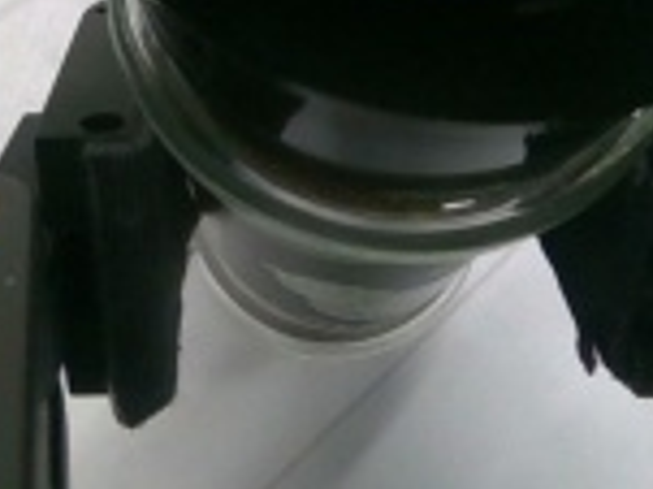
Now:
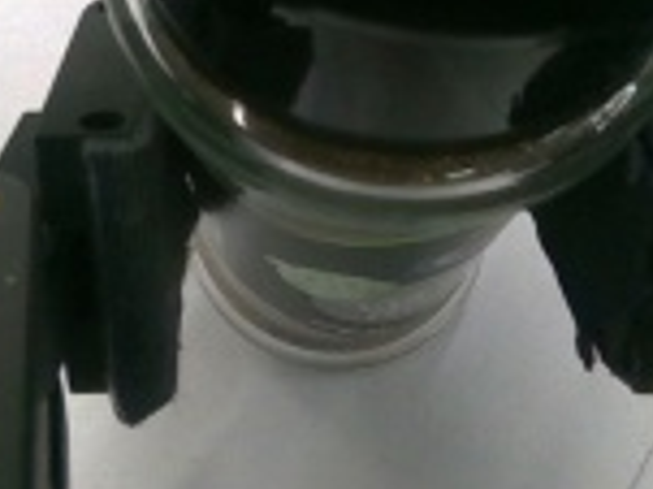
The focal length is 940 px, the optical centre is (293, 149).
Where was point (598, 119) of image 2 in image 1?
on the gripper
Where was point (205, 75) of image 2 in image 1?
on the gripper
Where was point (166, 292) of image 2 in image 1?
on the gripper
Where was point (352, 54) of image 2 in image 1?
on the gripper
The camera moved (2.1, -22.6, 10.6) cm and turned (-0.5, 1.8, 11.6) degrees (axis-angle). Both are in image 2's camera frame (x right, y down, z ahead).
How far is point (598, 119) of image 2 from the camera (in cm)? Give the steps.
Same point in image 1: it moves with the camera, so can't triangulate
Estimated depth: about 5.5 cm
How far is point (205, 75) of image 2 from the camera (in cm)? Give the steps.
Same point in image 1: it moves with the camera, so can't triangulate
Estimated depth: about 5.6 cm
